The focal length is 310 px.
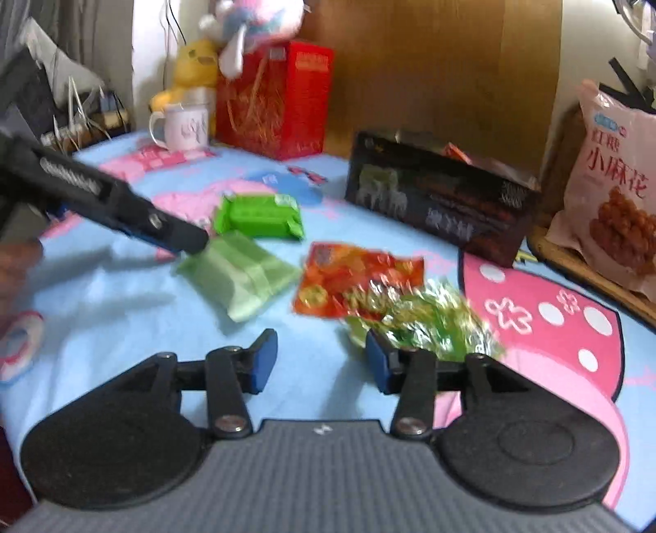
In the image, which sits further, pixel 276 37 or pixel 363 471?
pixel 276 37

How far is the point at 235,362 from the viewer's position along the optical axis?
0.091 meters

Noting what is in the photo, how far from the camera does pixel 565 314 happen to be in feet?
0.664

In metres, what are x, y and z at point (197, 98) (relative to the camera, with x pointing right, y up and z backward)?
(-0.238, 0.318, -0.492)

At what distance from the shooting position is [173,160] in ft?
1.437

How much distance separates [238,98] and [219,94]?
6.8 centimetres

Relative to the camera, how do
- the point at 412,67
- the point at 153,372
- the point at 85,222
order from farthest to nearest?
1. the point at 412,67
2. the point at 85,222
3. the point at 153,372

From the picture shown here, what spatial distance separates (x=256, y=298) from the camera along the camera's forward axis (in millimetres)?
185

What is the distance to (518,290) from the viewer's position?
227mm

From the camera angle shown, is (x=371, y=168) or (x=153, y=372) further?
(x=371, y=168)

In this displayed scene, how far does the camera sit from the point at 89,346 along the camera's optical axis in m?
0.148

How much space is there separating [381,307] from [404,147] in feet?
0.566

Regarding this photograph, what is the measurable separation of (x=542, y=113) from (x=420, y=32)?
214 millimetres

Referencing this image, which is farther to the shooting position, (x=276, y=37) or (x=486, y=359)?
(x=276, y=37)

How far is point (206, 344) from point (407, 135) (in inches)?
14.20

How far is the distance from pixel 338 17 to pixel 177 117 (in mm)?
331

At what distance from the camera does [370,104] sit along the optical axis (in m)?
0.456

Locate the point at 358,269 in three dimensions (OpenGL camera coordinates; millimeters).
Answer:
(26, -4, -210)

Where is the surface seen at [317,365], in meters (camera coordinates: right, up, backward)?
(-0.002, -0.056, -0.161)

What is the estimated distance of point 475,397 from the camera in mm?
64

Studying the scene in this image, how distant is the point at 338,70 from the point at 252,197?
33.6 cm

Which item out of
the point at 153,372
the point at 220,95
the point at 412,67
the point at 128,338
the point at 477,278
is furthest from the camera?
the point at 220,95

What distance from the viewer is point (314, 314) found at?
19.1 cm
